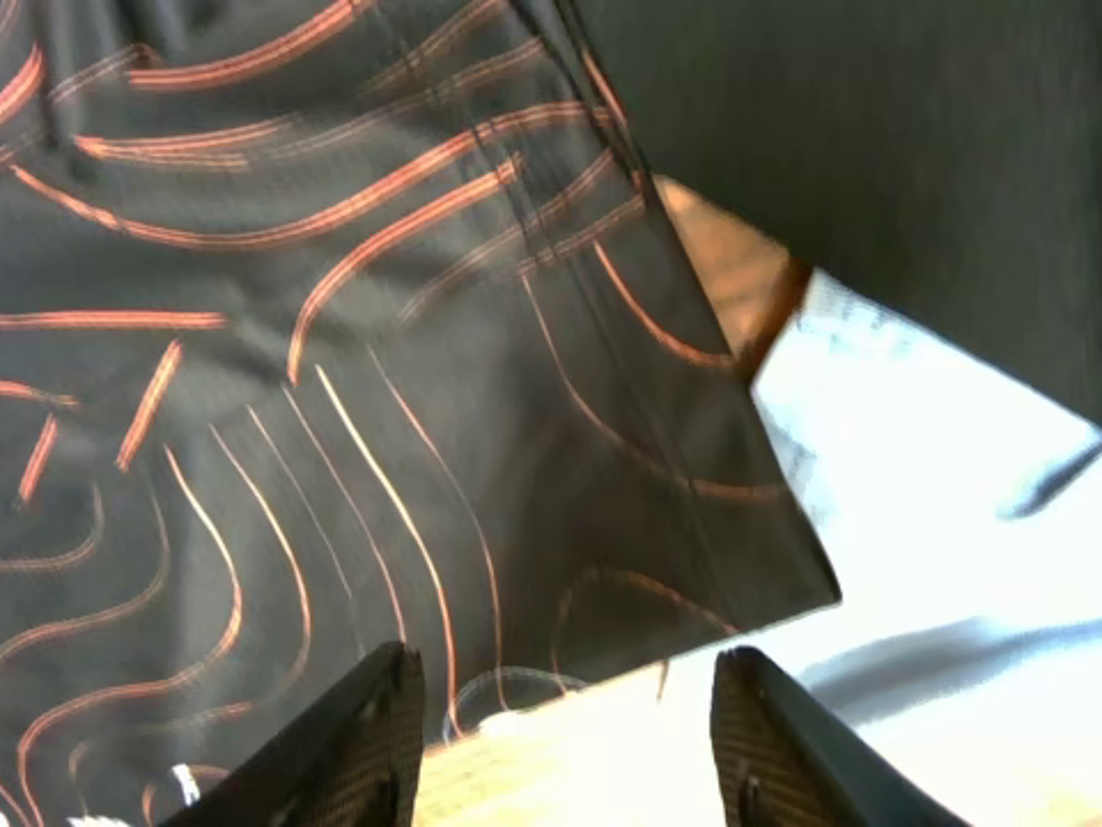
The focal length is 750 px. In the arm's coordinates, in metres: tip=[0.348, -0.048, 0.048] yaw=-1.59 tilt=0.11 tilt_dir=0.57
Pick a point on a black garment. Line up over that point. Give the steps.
Black garment: at (1022, 159)
Spot straight below the gripper: (584, 493)
Offset right in the picture: about 0.067 m
Offset up in the picture: about 0.063 m
Picture right, in the arm's axes = (cos(yaw), sin(yaw)) = (cos(-1.59), sin(-1.59)) = (-0.019, -1.000)
Picture up, in the arm's axes = (-sin(yaw), cos(yaw)) = (1.000, -0.019)
Move = offset right * picture right + offset up * picture up = 0.067 * (-0.019, -1.000) + 0.063 * (1.000, -0.019) = (0.062, -0.068) m
Target = tip + move = (0.348, -0.048) + (0.062, -0.068) = (0.410, -0.116) m
Distance to move = sqrt(0.062^2 + (-0.068)^2) = 0.092 m
Lined up before the move (within 0.02 m)? 0.092 >= 0.02, so no
